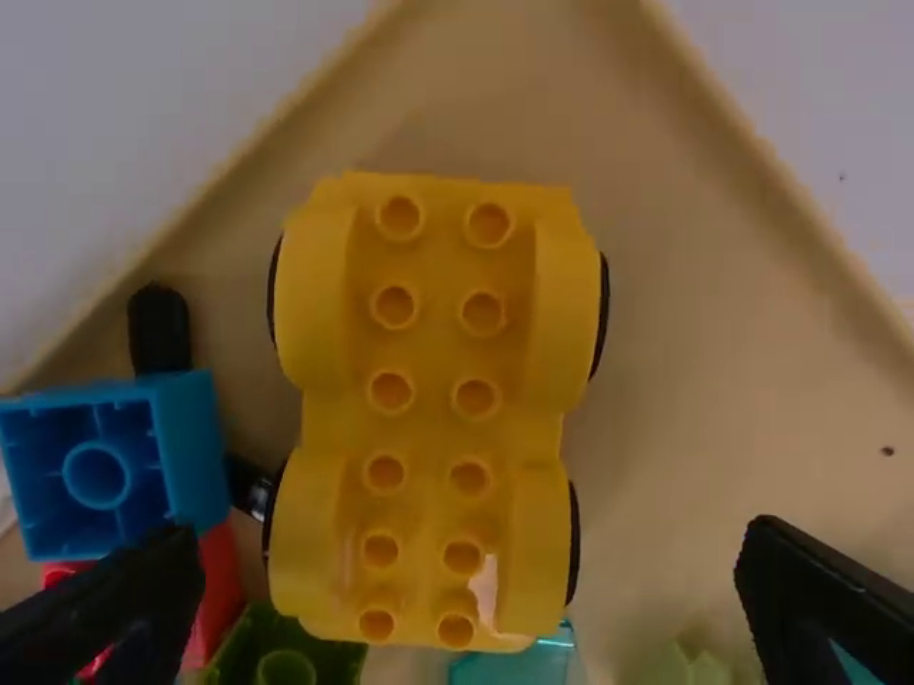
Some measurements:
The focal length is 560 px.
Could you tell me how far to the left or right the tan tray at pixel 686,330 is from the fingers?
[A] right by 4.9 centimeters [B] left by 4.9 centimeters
A
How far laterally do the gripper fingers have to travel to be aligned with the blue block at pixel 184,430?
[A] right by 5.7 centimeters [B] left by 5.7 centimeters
B
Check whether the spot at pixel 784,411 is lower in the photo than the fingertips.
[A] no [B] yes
A
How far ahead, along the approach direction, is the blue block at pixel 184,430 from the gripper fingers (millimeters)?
22 millimeters
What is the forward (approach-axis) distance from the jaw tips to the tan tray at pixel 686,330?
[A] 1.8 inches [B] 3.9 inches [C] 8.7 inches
A
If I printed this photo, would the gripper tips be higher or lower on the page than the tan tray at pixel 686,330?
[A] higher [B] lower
B
